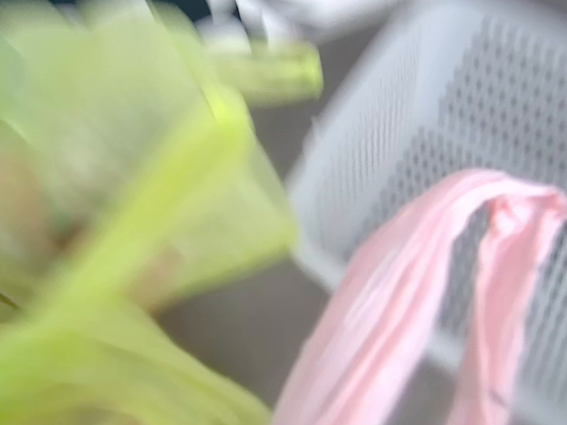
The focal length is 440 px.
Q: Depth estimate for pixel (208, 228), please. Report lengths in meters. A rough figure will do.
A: 0.19
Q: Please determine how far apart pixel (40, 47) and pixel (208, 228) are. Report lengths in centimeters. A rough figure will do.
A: 11
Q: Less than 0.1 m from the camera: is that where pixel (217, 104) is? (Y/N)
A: N.
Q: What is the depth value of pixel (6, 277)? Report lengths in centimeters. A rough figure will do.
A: 18
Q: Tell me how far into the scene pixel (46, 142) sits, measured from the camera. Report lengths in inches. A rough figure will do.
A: 7
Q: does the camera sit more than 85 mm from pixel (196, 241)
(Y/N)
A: Y.
